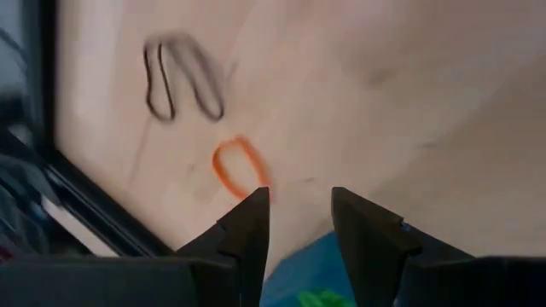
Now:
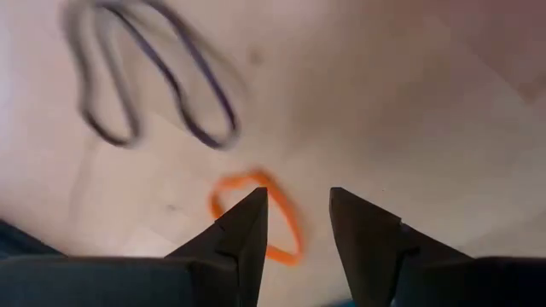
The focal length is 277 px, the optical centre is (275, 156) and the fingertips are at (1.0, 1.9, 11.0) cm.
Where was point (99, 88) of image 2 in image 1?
[155, 85]
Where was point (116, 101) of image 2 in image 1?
[164, 94]
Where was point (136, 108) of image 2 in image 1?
[174, 100]
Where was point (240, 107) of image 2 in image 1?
[226, 95]
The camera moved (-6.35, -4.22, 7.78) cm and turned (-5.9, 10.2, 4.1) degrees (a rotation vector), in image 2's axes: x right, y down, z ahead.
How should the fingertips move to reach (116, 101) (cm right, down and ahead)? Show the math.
In image 1: (164, 94)
Lens distortion: small
With the camera's turn undone = (164, 94) rotated by (5.9, -10.2, -4.1) degrees = (91, 67)
Parallax in y = 67 - 101 = -34 px
Pixels from centre = 67 - 156 = -89 px
Depth = (focal length × move down - pixels from centre × move ahead) / parallax = (277 × (-4.22) - (-89) × 7.78) / (-34) = (-1168.94 - (-692.42)) / (-34) = -476.52 / (-34) = 14.0 cm
Right of the camera = (x - centre x) × depth / focal length = (116 - 275) × 14.0 / 277 = -8.0 cm
Down from the camera = (y - centre y) × depth / focal length = (101 - 156) × 14.0 / 277 = -2.8 cm
Offset = (right, down, depth) - fingertips = (-8.0, -2.8, 14.0) - (1.0, 1.9, 11.0) = (-9.0, -4.7, 3.0) cm
If I closed now, would that point be between the fingertips? no
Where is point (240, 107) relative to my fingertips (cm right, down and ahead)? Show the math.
In image 1: (226, 95)
Lens distortion: small
With the camera's turn undone = (226, 95) rotated by (5.9, -10.2, -4.1) degrees = (165, 66)
Parallax in x = 165 - 240 = -75 px
Pixels from centre = 165 - 275 = -110 px
Depth = (focal length × move right - pixels from centre × move ahead) / parallax = (277 × (-6.35) - (-110) × 7.78) / (-75) = (-1758.95 - (-855.8)) / (-75) = -903.15 / (-75) = 12.0 cm
Right of the camera = (x - centre x) × depth / focal length = (240 - 275) × 12.0 / 277 = -1.5 cm
Down from the camera = (y - centre y) × depth / focal length = (107 - 156) × 12.0 / 277 = -2.1 cm
Offset = (right, down, depth) - fingertips = (-1.5, -2.1, 12.0) - (1.0, 1.9, 11.0) = (-2.5, -4.0, 1.0) cm
If I closed now, would that point be between the fingertips? no
